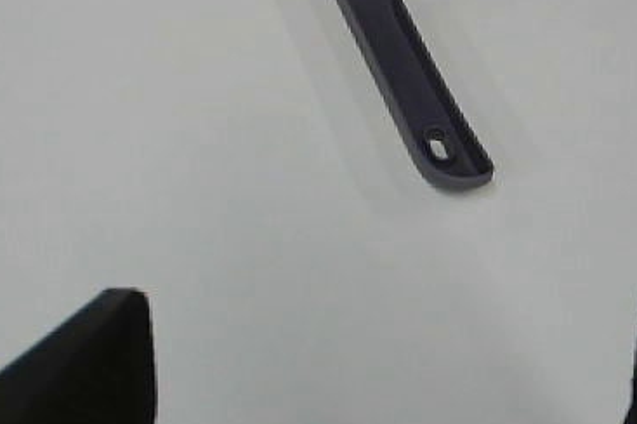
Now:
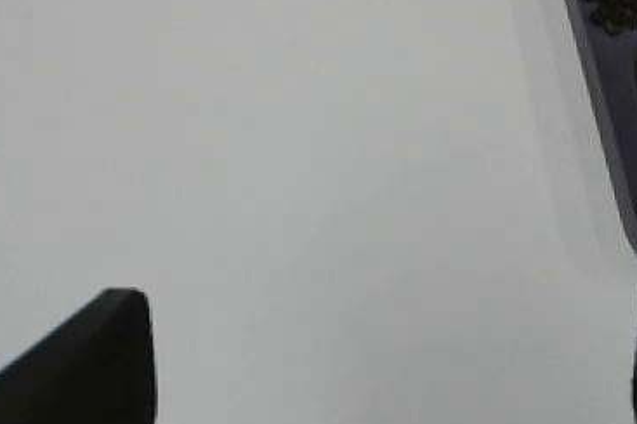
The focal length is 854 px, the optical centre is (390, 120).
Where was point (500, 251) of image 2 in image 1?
[302, 218]
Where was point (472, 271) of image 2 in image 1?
[279, 246]
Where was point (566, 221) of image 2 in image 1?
[359, 171]
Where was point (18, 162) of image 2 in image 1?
out of view
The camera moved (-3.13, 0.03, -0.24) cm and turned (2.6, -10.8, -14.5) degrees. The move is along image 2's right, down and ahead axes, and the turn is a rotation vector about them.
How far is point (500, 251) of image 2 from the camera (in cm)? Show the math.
In image 1: (302, 218)
Lens distortion: small
With the camera's turn undone = (302, 218) rotated by (-2.6, 10.8, 14.5) degrees = (435, 252)
Disparity in x = 435 − 500 = -65 px
Pixels from centre = 435 − 390 = 45 px
Depth = (focal length × move right − pixels from centre × move ahead) / disparity = (854 × (-3.13) − 45 × (-0.24)) / (-65) = (-2673.02 − (-10.8)) / (-65) = -2662.22 / (-65) = 41.0 cm
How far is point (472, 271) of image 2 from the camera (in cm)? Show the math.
In image 1: (279, 246)
Lens distortion: small
With the camera's turn undone = (279, 246) rotated by (-2.6, 10.8, 14.5) degrees = (406, 273)
Disparity in x = 406 − 472 = -66 px
Pixels from centre = 406 − 390 = 16 px
Depth = (focal length × move right − pixels from centre × move ahead) / disparity = (854 × (-3.13) − 16 × (-0.24)) / (-66) = (-2673.02 − (-3.84)) / (-66) = -2669.18 / (-66) = 40.4 cm
